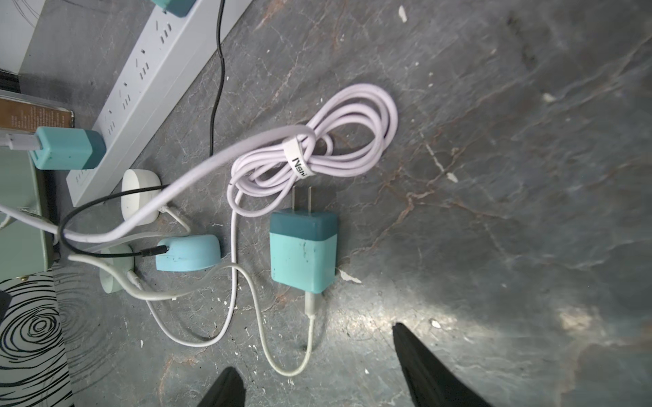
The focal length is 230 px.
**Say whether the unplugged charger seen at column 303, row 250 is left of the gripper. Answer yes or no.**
Yes.

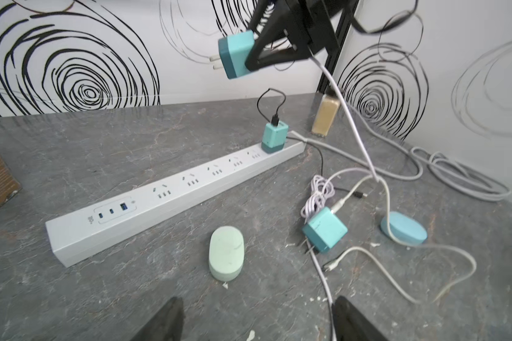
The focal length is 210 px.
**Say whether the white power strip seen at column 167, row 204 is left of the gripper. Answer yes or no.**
Yes.

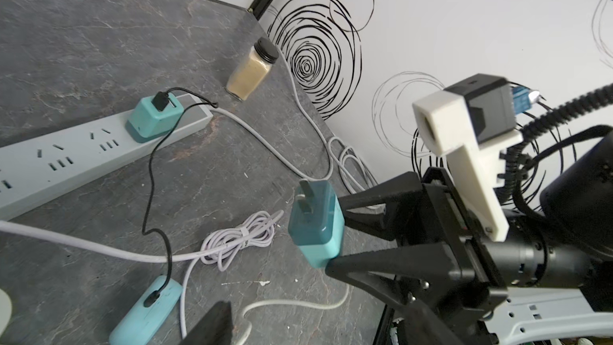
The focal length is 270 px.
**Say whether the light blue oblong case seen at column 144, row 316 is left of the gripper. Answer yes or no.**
Yes.

